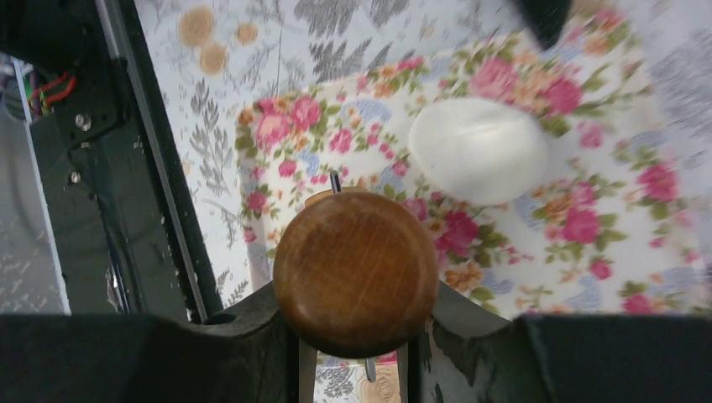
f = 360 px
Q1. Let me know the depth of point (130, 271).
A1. I'd estimate 32.7 centimetres.

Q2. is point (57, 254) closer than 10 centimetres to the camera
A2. no

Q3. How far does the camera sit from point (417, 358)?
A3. Roughly 7.5 centimetres from the viewpoint.

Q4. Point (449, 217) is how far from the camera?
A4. Looks like 26.3 centimetres.

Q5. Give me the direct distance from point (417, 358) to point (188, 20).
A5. My estimate is 38.0 centimetres.

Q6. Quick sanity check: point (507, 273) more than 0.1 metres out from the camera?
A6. yes

